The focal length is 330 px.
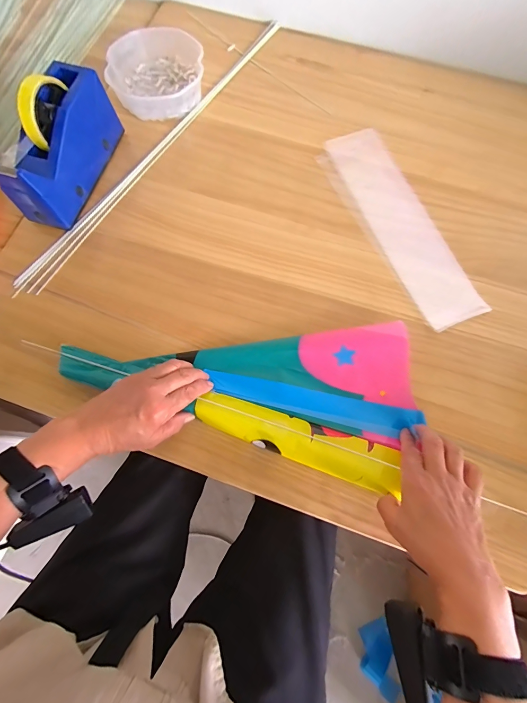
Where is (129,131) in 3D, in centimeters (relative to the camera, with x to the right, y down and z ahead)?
(-22.0, -36.2, 53.6)

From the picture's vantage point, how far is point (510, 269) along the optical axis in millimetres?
472

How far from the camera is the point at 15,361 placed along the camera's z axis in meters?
0.434

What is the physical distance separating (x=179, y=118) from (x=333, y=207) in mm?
296

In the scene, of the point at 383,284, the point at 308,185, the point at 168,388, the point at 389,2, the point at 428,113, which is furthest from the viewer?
the point at 389,2

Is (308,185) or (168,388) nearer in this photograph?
(168,388)

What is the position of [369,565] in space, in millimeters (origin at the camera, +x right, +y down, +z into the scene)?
(261, 528, 804)

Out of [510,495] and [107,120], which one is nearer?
[510,495]

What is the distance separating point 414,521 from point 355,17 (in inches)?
46.40

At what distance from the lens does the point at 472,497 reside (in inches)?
12.68

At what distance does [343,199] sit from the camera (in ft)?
1.635

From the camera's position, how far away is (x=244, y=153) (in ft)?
1.717

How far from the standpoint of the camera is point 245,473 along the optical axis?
15.24 inches

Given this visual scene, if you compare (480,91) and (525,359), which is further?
(480,91)

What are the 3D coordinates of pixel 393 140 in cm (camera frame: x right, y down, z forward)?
(21.8, -35.4, 54.8)

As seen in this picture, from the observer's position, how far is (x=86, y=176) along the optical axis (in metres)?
0.482

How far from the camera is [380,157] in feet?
1.705

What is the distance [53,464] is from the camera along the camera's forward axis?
0.304m

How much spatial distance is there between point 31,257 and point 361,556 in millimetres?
945

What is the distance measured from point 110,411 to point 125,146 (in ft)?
1.480

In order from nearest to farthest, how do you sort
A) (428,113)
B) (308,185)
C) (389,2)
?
(308,185)
(428,113)
(389,2)

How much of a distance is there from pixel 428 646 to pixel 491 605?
0.069 meters

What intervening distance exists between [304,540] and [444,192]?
552 millimetres
